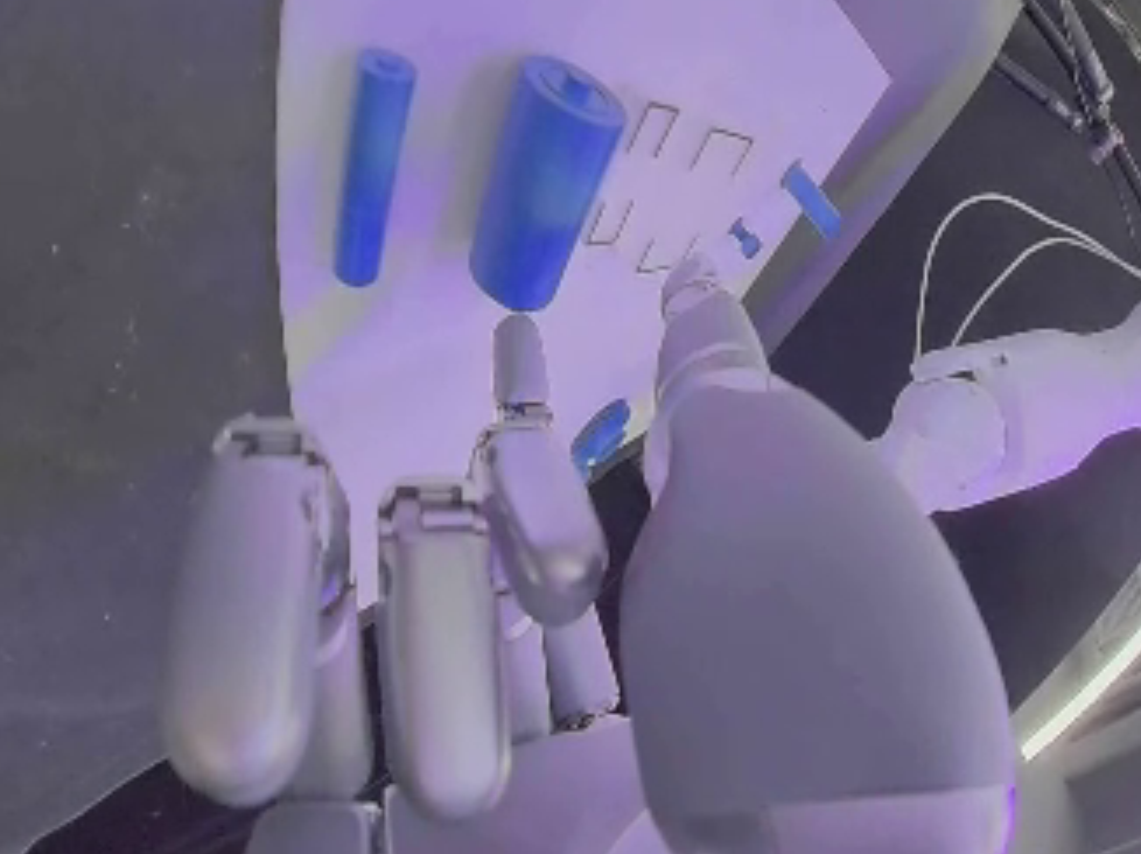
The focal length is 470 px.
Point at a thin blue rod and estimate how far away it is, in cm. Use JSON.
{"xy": [372, 159], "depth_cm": 9.1}
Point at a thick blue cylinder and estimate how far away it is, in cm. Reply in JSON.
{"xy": [544, 180], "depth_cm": 12.0}
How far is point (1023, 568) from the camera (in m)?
0.781
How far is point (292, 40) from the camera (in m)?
0.071
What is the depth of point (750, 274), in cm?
39.5
